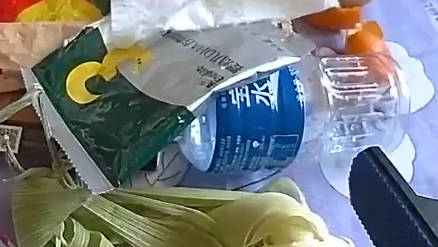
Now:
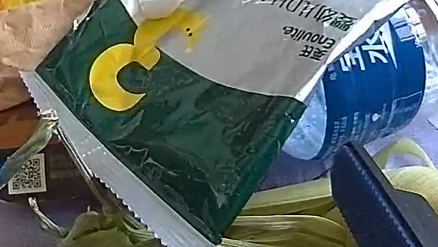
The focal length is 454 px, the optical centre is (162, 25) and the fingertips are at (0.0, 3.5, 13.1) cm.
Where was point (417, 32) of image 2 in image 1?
[301, 91]
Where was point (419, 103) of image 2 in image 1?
[297, 145]
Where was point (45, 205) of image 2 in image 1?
[14, 157]
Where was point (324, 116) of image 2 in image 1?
[214, 134]
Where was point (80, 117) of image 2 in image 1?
[55, 105]
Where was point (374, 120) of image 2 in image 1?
[254, 147]
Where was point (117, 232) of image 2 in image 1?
[57, 181]
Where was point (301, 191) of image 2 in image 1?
[197, 193]
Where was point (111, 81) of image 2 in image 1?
[80, 85]
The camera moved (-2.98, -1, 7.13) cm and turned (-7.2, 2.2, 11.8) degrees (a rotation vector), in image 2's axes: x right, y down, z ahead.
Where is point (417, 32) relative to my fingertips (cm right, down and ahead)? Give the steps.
Same point in image 1: (301, 91)
Lens distortion: too large to triangulate
Depth: about 14.9 cm
Right of the camera: about 9.5 cm
Down from the camera: about 0.3 cm
From the fingertips = (right, down, depth) - fingertips = (9.5, 0.3, 14.9) - (0.0, 3.5, 13.1) = (9.5, -3.2, 1.8) cm
Would closing now pinch that exact spot? no
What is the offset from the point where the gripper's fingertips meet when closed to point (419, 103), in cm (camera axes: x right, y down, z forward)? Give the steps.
Same point in image 1: (297, 145)
Lens distortion: too large to triangulate
Depth: about 14.9 cm
Right of the camera: about 9.7 cm
Down from the camera: about 2.9 cm
From the fingertips = (right, down, depth) - fingertips = (9.7, 2.9, 14.9) - (0.0, 3.5, 13.1) = (9.7, -0.6, 1.8) cm
Would closing now pinch that exact spot? no
